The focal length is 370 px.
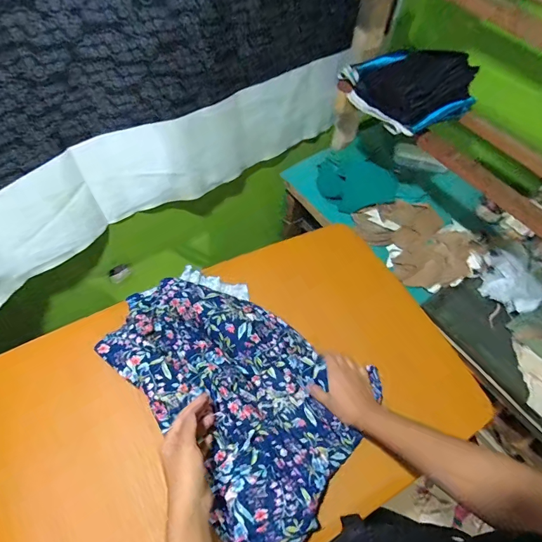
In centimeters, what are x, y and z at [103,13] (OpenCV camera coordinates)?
(-25.8, -39.5, 57.2)

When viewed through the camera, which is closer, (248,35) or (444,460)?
(444,460)

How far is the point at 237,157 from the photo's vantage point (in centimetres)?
96.8

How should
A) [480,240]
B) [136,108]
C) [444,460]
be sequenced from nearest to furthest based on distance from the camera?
[444,460] → [136,108] → [480,240]

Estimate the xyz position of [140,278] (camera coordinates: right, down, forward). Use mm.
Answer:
(-388, 24, 1109)

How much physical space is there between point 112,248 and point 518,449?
45.93 inches

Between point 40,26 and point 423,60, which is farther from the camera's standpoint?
point 423,60

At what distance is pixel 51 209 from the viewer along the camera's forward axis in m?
0.760

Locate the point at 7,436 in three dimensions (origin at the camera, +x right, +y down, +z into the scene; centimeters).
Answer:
(-40.9, 25.7, 57.8)

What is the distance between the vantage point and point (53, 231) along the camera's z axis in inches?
30.96

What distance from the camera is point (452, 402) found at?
28.17 inches

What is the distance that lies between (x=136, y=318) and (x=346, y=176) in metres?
0.671

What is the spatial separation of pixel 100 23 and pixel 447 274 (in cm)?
83.5

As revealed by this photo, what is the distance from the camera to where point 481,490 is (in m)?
0.370

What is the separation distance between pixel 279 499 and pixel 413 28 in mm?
1184

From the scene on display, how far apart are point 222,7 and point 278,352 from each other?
62.0cm

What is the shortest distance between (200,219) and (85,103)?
0.522 m

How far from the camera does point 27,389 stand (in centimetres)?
62.9

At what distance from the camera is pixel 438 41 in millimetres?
987

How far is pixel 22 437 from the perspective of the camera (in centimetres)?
58.8

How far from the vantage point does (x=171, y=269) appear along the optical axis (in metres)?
1.154

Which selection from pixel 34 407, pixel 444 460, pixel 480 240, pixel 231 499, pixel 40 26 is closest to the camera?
pixel 444 460

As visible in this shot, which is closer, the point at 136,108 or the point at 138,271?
the point at 136,108
